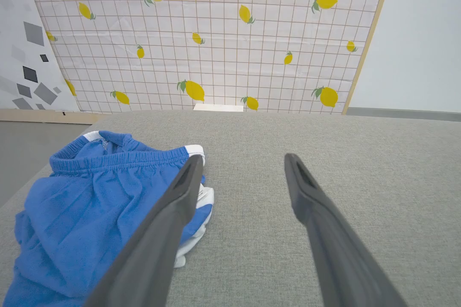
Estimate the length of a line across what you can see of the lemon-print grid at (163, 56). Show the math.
True size ≈ 122.5 cm
Edges: (56, 56), (360, 56)
Apparent size = 360 - 56 = 304 px
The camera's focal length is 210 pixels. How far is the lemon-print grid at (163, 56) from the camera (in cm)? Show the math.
Distance = focal length × true size / apparent size = 210 × 122.5 / 304 = 84.6 cm
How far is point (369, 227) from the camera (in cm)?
20.9
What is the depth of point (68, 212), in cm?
16.1
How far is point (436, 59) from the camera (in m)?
0.949
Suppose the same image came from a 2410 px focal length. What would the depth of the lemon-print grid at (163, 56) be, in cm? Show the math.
Distance = focal length × true size / apparent size = 2410 × 122.5 / 304 = 971.1 cm
